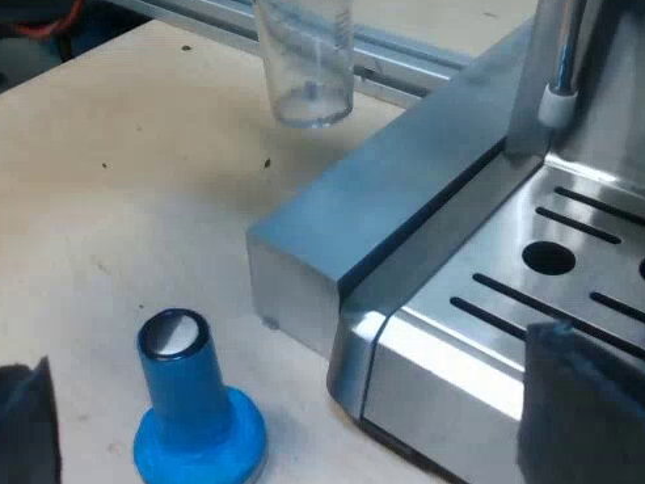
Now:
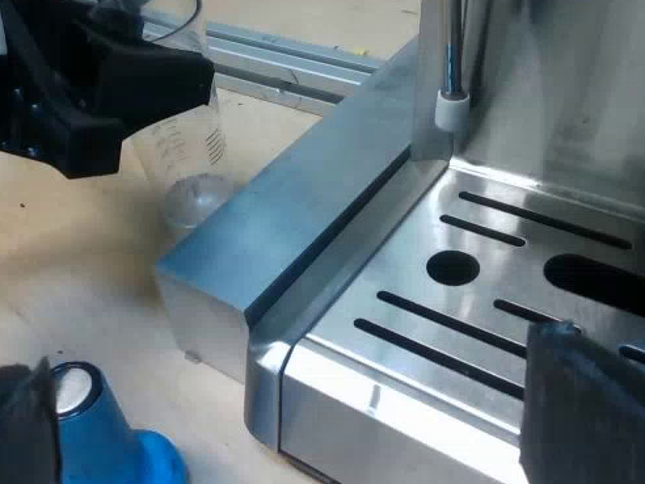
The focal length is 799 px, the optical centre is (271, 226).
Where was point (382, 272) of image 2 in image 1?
[477, 255]
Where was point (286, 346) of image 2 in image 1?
[381, 317]
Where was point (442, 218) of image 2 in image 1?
[537, 210]
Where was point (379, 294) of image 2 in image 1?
[475, 276]
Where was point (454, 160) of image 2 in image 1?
[549, 157]
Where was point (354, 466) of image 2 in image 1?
[438, 438]
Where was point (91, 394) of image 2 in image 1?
[197, 340]
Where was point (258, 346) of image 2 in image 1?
[353, 315]
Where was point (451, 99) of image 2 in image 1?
[559, 94]
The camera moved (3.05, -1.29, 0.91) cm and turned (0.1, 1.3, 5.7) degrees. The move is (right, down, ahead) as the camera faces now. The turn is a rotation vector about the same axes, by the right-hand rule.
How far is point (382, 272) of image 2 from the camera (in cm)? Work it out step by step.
Same point in image 1: (477, 255)
Lens distortion: small
With the camera's turn undone = (477, 255) rotated by (-0.1, -1.3, -5.7) degrees = (460, 237)
Shift in x = 460 − 382 = 78 px
Pixels from centre = 460 − 271 = 189 px
Depth = (focal length × move right − pixels from centre × move ahead) / shift = (799 × 3.05 − 189 × 0.91) / 78 = (2436.95 − 171.99) / 78 = 2264.96 / 78 = 29.0 cm
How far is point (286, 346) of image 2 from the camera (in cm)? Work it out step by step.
Same point in image 1: (381, 317)
Lens distortion: small
With the camera's turn undone = (381, 317) rotated by (-0.1, -1.3, -5.7) degrees = (371, 308)
Shift in x = 371 − 286 = 85 px
Pixels from centre = 371 − 271 = 100 px
Depth = (focal length × move right − pixels from centre × move ahead) / shift = (799 × 3.05 − 100 × 0.91) / 85 = (2436.95 − 91) / 85 = 2345.95 / 85 = 27.6 cm
